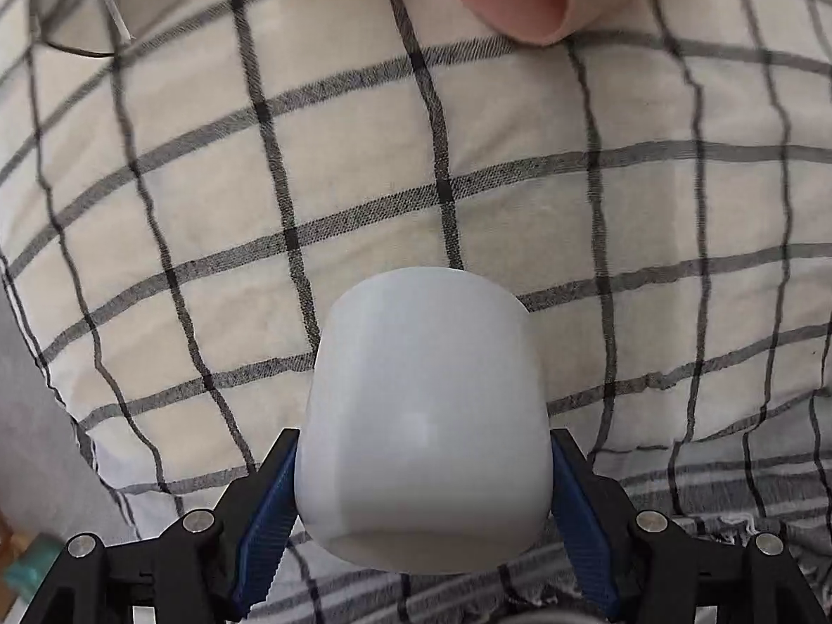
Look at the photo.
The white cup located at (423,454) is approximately fifty-six millimetres in width.
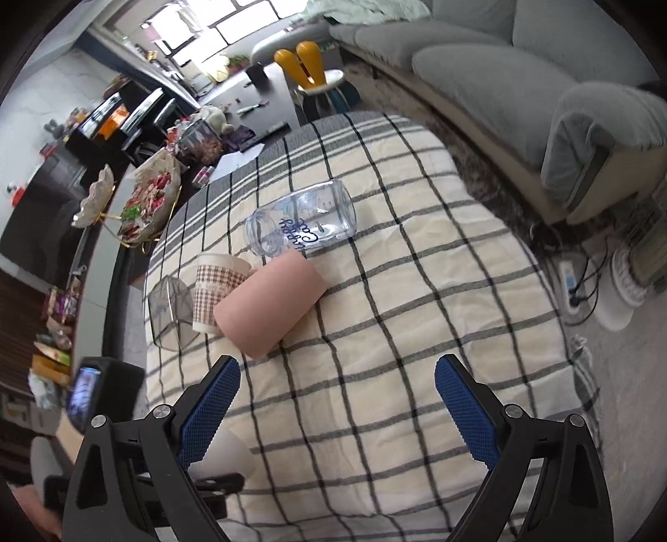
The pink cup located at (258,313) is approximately sixty-five millimetres in width.
